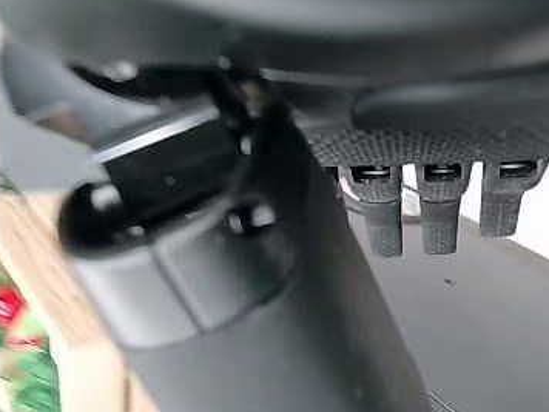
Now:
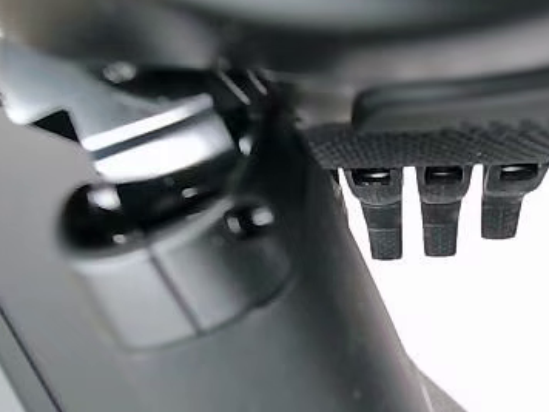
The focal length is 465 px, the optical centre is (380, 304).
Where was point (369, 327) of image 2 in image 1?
on the gripper
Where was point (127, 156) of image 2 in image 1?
moved
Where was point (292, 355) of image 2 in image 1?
on the gripper
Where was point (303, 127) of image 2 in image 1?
on the gripper
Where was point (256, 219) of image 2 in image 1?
on the gripper
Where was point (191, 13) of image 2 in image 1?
on the gripper
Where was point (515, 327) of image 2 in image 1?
out of view
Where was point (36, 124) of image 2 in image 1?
on the gripper
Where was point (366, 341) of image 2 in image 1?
on the gripper
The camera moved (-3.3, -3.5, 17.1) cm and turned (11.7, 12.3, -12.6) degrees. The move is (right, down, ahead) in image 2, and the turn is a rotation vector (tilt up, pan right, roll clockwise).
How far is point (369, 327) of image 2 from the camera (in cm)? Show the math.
In image 1: it moves with the camera, so can't triangulate
Depth ≈ 7.2 cm
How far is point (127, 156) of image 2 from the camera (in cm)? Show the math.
In image 1: it moved, so can't triangulate
Depth ≈ 5.5 cm
